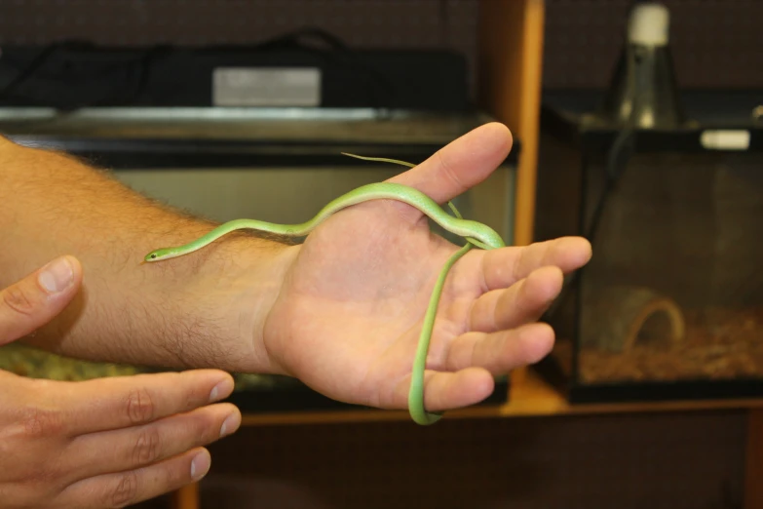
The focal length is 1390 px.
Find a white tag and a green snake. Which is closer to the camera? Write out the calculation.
White tag: pixel (266, 87), depth ≈ 111.2 cm
Green snake: pixel (358, 196), depth ≈ 75.3 cm
Depths: 75.3 < 111.2
Answer: green snake
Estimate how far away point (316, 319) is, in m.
0.732
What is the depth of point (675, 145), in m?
1.024
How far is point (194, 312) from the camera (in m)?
0.817
